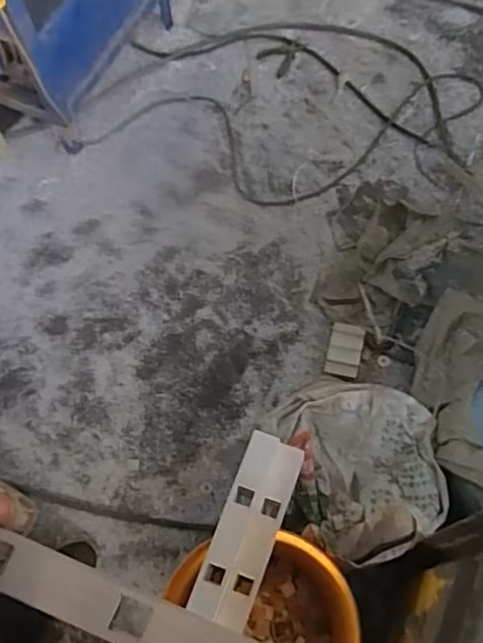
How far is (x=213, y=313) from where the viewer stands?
4.644 ft

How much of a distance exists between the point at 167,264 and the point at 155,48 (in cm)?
63.4

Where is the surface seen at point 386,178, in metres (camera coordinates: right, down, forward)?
(0.357, -0.346, 1.548)

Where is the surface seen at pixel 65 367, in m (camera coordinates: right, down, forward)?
(-0.397, 0.108, 1.359)

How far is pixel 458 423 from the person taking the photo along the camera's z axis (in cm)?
106.9

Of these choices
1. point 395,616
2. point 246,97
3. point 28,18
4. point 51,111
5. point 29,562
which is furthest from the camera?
point 246,97

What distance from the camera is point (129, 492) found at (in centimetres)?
124.1

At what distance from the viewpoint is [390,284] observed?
54.29 inches

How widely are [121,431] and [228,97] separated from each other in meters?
0.937

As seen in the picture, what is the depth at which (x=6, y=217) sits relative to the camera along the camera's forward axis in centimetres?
155.1

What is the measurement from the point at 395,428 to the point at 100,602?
2.462 feet

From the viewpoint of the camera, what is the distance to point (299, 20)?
1.755 meters

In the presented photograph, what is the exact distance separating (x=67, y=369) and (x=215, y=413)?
35.1 centimetres

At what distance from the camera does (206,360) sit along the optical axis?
1369mm

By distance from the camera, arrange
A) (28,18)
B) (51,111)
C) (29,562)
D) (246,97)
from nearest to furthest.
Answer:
(29,562), (28,18), (51,111), (246,97)

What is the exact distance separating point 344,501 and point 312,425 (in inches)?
5.60

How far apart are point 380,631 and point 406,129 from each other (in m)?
1.193

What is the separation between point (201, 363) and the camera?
1.364 m

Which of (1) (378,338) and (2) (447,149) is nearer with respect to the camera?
(1) (378,338)

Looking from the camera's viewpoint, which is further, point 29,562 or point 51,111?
point 51,111

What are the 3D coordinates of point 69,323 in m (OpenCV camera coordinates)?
(-0.399, 0.010, 1.412)

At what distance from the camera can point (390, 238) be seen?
1430 mm
